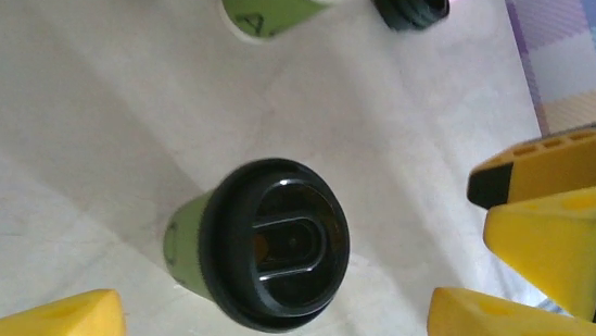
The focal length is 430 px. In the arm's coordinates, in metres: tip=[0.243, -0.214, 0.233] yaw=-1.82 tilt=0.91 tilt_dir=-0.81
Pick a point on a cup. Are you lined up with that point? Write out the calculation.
Cup: at (260, 246)
Where the gripper would land if lowered straight down: (79, 287)
Error right in the image ≈ 0.058 m
Error up in the image ≈ 0.021 m
Image right, in the arm's axes = (cos(yaw), sin(yaw)) = (cos(-1.82), sin(-1.82)) = (-0.247, -0.969)
Image up, in the arm's axes = (-sin(yaw), cos(yaw)) = (0.969, -0.247)
Move = error right · image right + error up · image up = 0.058 · (-0.247, -0.969) + 0.021 · (0.969, -0.247) = (0.006, -0.061) m
Target = tip + move = (0.243, -0.214) + (0.006, -0.061) = (0.249, -0.275) m
Distance to move = √(0.006² + (-0.061)²) = 0.061 m
Lined up (within 0.02 m)? 0.061 ≥ 0.02, so no
